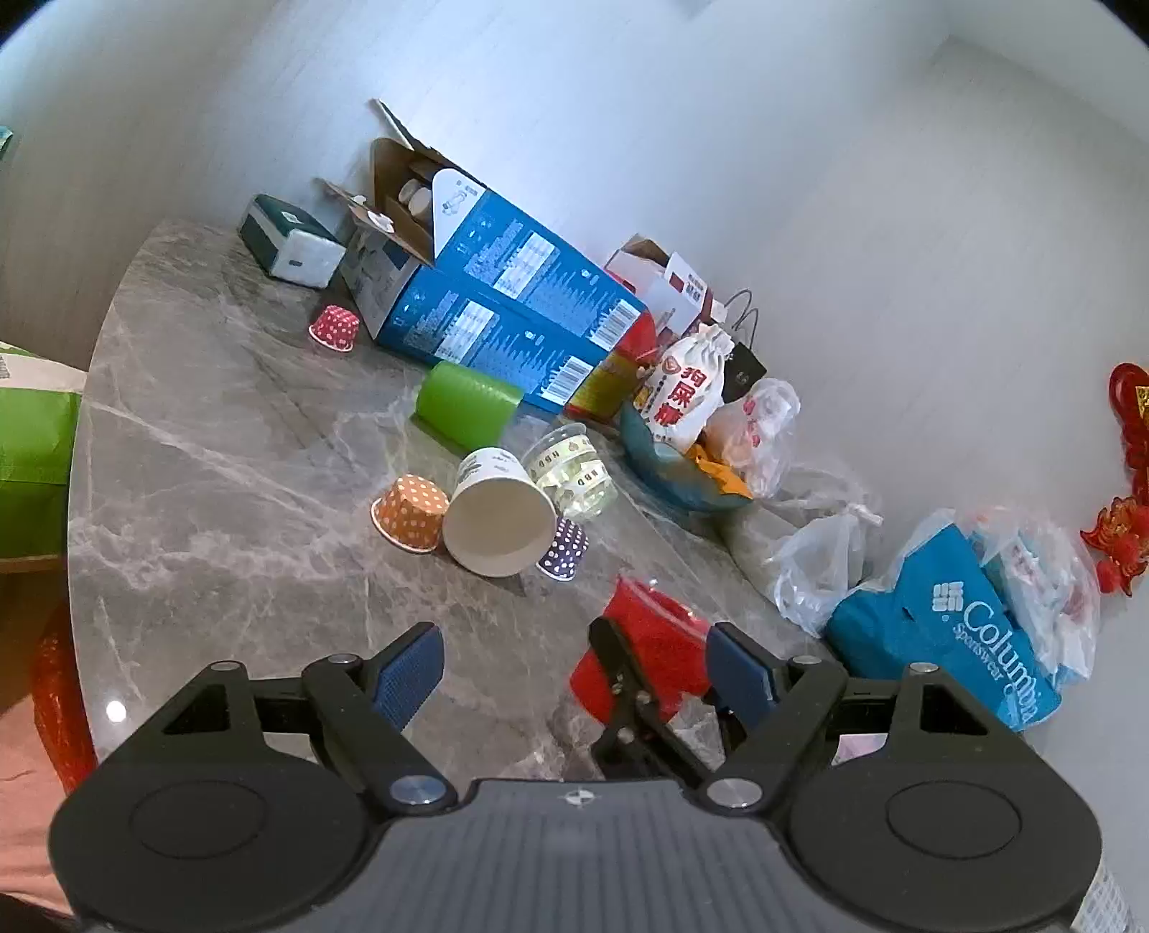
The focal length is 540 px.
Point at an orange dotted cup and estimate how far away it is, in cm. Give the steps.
Location: (410, 513)
Edge pixels: (387, 489), (439, 538)
Size in the image = sqrt((439 - 387)**2 + (538 - 489)**2) = 71 px
Real size ~ 4.4 cm
Distance = focal length * real size / size in the image = 540 * 4.4 / 71 = 33.5 cm
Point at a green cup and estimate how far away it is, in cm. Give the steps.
Location: (462, 402)
Edge pixels: (419, 389), (504, 429)
Size in the image = sqrt((504 - 419)**2 + (429 - 389)**2) = 94 px
Real size ~ 8.2 cm
Distance = focal length * real size / size in the image = 540 * 8.2 / 94 = 47.1 cm
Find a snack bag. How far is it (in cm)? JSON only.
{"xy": [682, 395], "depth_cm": 69.6}
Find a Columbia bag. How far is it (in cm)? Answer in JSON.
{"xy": [954, 639], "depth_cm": 59.2}
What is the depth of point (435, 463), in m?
0.419
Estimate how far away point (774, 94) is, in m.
0.788
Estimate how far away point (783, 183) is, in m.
0.995
